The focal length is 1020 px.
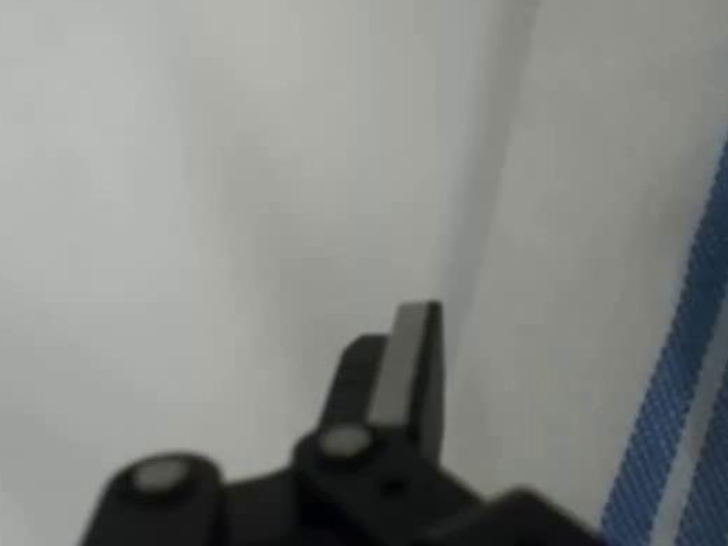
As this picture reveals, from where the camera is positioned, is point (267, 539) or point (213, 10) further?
point (213, 10)

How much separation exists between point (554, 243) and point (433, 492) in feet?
0.398

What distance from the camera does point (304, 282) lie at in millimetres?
240

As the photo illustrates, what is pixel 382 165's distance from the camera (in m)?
0.228

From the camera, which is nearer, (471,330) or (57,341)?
(471,330)

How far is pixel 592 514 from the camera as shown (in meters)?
0.231

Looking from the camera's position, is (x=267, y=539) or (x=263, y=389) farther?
(x=263, y=389)

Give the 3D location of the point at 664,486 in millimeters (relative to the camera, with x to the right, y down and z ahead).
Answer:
(68, 49, 227)

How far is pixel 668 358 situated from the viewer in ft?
0.723

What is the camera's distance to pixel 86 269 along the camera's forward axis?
252mm

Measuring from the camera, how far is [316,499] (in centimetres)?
11.2

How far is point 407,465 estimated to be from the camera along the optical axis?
0.114 m

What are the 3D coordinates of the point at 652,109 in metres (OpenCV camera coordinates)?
(0.061, -0.035, 0.209)

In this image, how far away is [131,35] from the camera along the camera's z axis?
23.6 cm

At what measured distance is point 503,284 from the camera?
0.744 feet

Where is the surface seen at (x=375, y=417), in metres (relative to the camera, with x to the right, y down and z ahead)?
(0.002, 0.017, 0.126)

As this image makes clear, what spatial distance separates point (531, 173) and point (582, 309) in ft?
0.106

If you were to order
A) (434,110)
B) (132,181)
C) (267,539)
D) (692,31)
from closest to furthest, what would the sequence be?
(267,539), (692,31), (434,110), (132,181)

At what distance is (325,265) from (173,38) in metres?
0.060

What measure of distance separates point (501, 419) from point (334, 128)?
7.6 cm

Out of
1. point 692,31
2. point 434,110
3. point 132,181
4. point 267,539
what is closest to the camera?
point 267,539

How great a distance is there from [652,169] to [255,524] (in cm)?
13.1

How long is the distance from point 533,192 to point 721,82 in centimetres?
4.6
